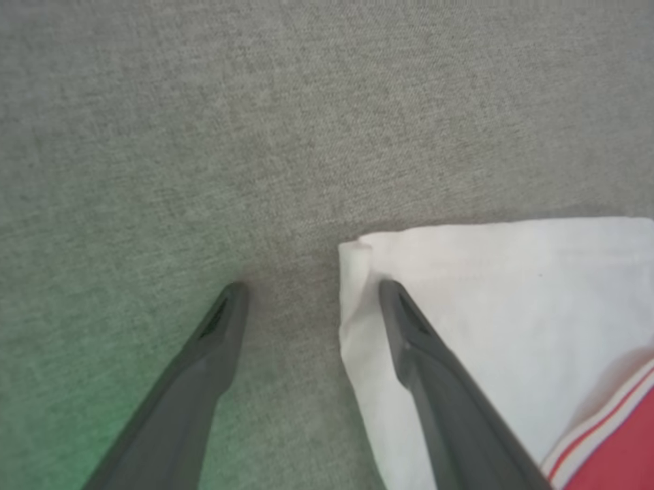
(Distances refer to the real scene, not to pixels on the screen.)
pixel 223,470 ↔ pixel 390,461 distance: 6cm
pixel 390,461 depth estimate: 12cm
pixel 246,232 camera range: 11cm
